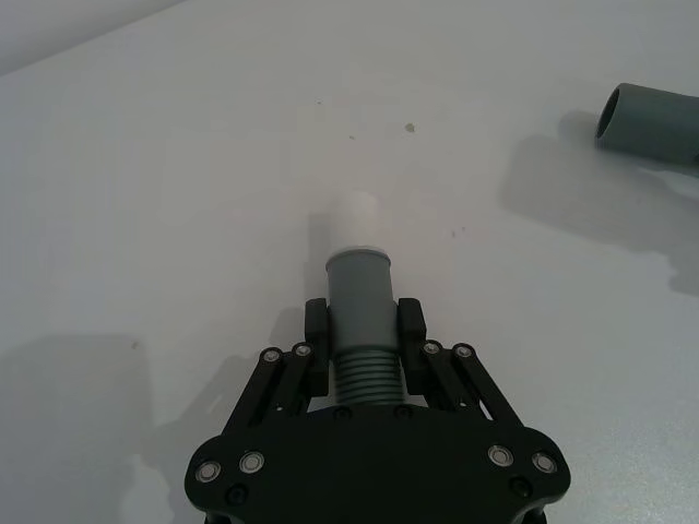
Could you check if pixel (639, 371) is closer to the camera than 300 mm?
Yes
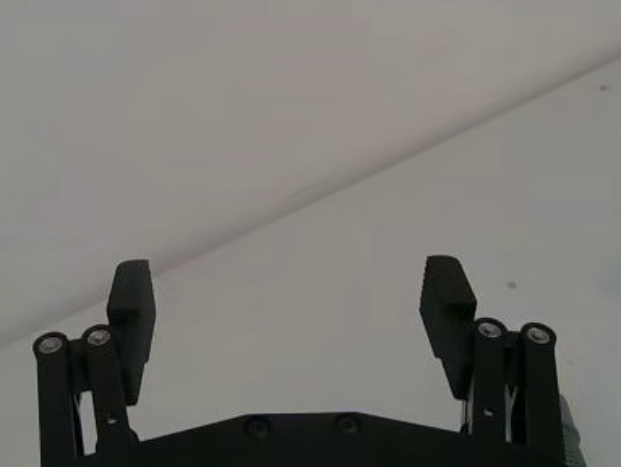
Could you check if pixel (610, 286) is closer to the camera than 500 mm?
Yes
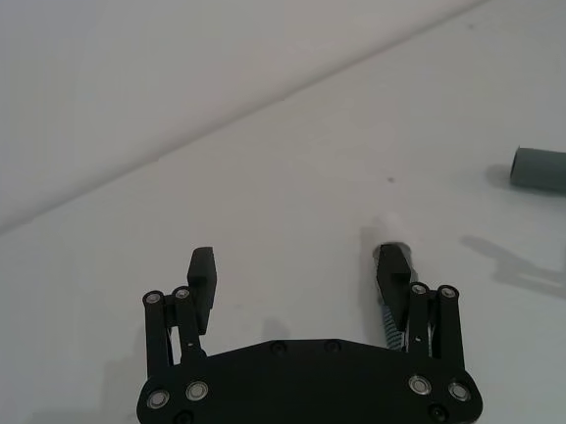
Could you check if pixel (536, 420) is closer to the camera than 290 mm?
Yes
